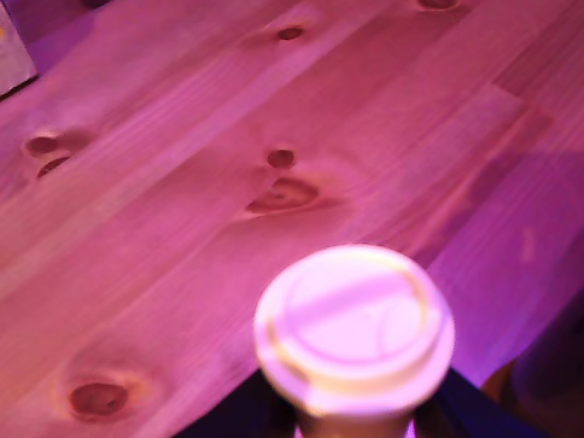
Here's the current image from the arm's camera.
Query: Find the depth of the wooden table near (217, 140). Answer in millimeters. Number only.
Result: 312
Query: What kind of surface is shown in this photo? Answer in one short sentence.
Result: It is a wooden surface made of planks with dark knots, lit in pink and purple.
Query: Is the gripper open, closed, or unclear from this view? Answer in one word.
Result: Unclear
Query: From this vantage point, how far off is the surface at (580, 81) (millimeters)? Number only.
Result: 340
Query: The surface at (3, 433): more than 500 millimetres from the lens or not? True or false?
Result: false
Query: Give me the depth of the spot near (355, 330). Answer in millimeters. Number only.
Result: 85
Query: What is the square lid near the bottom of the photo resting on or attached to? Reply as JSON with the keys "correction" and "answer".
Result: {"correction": "The pale lid-like top near the bottom is round, not square.", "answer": "It tops a narrower object that is only partly in view."}
